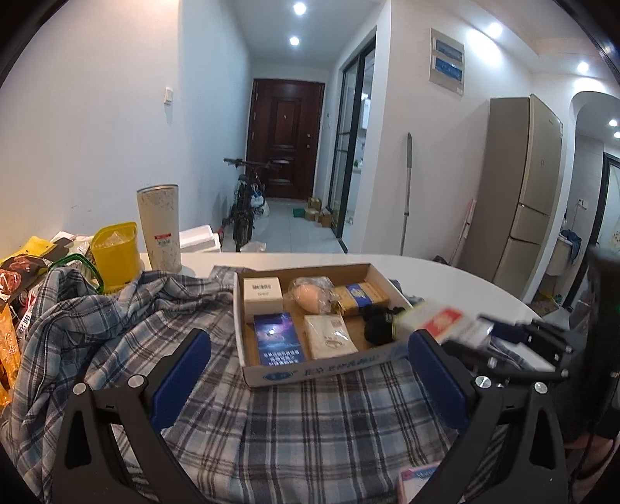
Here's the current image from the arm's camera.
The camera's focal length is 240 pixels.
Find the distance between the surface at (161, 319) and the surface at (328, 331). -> About 0.8 feet
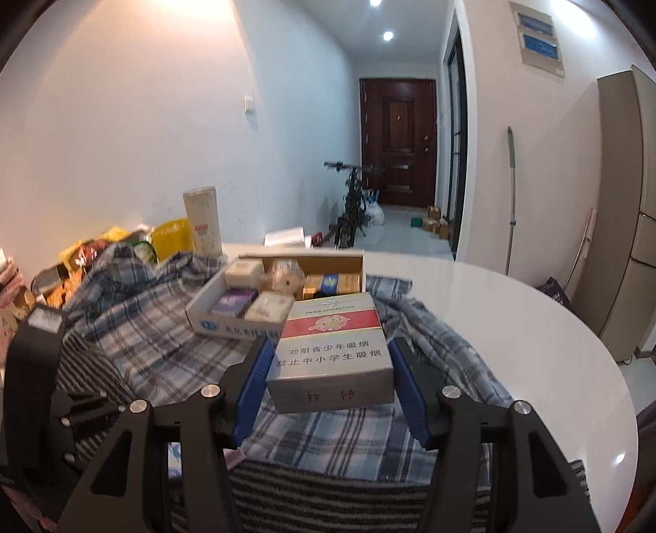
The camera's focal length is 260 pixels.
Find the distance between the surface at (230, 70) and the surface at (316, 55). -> About 4.5 feet
